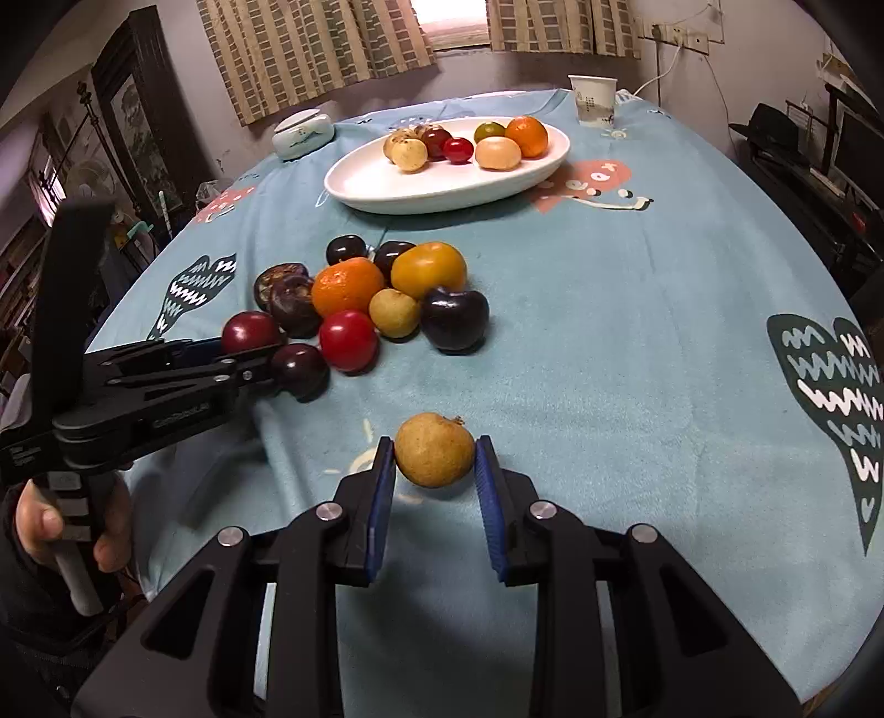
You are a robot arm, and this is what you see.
- To place the orange near (345, 285) at the paper cup, which direction across the image would it travel, left or right?
a. left b. right
- b
- Would a 4 centimeters gap between the fingers be wide enough for the tan round fruit near (434, 447)?
a. No b. Yes
- b
- Consider the paper cup. Is the pale yellow fruit near (409, 156) to its right or its left in the image?
a. right b. left
- b
- In comparison with the paper cup, is the tan round fruit near (434, 447) positioned left or right in the photo?
a. right b. left
- b
- in terms of distance from the camera, is the tan round fruit near (434, 447) farther or closer than the pale yellow fruit near (409, 156)?
a. closer b. farther
- a
